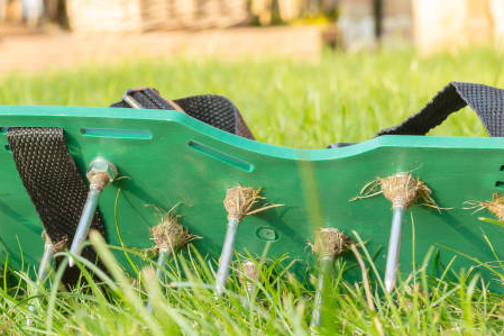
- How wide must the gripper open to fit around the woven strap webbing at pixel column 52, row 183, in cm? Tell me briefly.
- Looks like 2.3 cm.
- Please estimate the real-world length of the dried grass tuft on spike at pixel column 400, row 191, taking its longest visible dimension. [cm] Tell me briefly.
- It measures roughly 3.3 cm.
